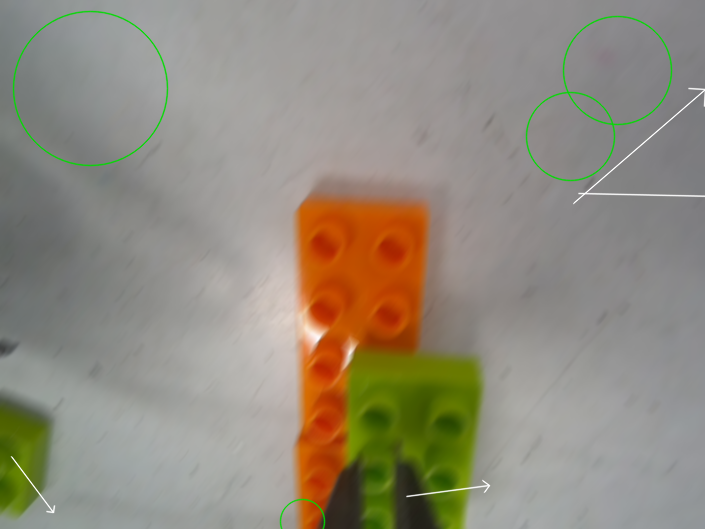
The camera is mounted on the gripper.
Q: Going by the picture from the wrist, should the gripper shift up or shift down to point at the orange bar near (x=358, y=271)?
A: Up
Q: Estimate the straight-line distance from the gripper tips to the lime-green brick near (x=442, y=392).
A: 24 millimeters
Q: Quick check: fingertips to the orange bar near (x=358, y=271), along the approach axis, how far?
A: 31 millimeters
